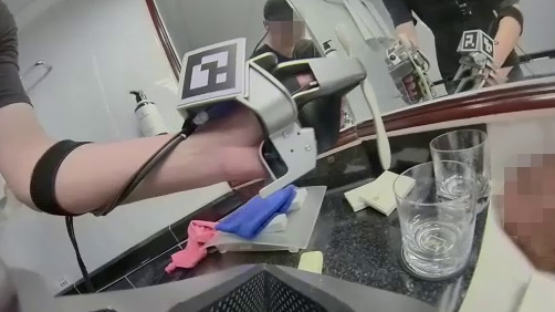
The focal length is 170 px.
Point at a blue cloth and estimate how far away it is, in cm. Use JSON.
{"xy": [248, 221], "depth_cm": 28.6}
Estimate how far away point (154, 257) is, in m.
0.436
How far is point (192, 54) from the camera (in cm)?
12.7
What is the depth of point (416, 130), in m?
0.214
